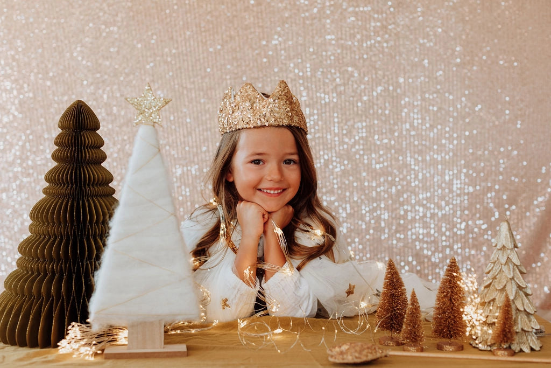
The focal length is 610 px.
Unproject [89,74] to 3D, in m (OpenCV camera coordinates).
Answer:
(-0.70, -0.41, 2.27)

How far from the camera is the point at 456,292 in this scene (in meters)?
1.30

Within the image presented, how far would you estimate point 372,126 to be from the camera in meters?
2.33

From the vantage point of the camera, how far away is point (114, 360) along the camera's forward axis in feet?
3.92

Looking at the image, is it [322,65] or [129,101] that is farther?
[322,65]

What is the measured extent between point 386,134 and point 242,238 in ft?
3.19

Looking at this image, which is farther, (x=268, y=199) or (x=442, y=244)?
(x=442, y=244)

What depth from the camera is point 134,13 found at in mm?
2293

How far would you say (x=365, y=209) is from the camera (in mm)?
2311

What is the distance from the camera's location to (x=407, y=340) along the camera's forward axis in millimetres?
1275

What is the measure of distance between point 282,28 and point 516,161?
1.03 meters

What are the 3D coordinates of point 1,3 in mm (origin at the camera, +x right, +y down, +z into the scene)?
(-1013, -668, 2250)

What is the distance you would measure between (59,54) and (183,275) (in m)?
1.40

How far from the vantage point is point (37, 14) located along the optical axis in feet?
7.41

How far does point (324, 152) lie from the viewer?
2314 millimetres

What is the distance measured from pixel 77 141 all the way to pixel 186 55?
3.43 feet

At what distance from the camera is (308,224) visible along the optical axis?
1686 millimetres

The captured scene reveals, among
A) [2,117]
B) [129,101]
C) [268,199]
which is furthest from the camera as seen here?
[2,117]

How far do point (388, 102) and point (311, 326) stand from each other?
113cm

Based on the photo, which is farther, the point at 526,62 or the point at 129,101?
the point at 526,62

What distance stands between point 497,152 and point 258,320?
1302 millimetres

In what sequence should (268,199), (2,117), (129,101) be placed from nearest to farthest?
(129,101)
(268,199)
(2,117)

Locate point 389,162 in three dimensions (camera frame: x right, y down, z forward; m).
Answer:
(0.44, -0.08, 2.32)
